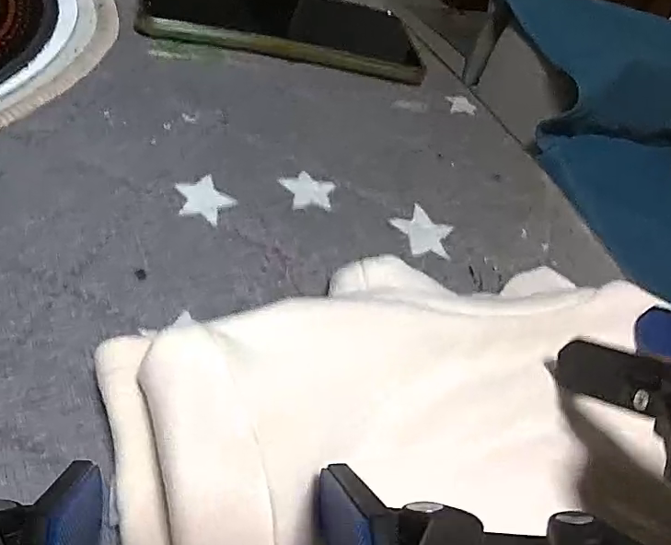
From where the camera stands, is the spot at pixel (271, 231) or the spot at pixel (542, 135) closer?
A. the spot at pixel (271, 231) B. the spot at pixel (542, 135)
Answer: A.
What is the Euclidean distance between the spot at pixel (346, 252) and the spot at pixel (239, 485)?
A. 1.6 cm B. 12.8 cm C. 6.5 cm D. 3.3 cm
Answer: B.
From this vantage point, how far off is the spot at pixel (359, 363)?
A. 19.6 cm B. 11.8 cm
Answer: A.
Quick one: the spot at pixel (346, 252) or the spot at pixel (486, 367), which is farther out from the camera?
A. the spot at pixel (346, 252) B. the spot at pixel (486, 367)
Answer: A.
Quick check: how far is the spot at pixel (271, 231) from the spot at pixel (486, 367)?
A. 9.5 cm B. 5.6 cm
Answer: A.
Depth estimate for the spot at pixel (239, 485), please.
A. 15.3 cm B. 8.5 cm
Answer: A.
i need the depth for the spot at pixel (187, 366)
A. 5.5 cm B. 16.8 cm C. 9.6 cm D. 3.1 cm
Answer: B.
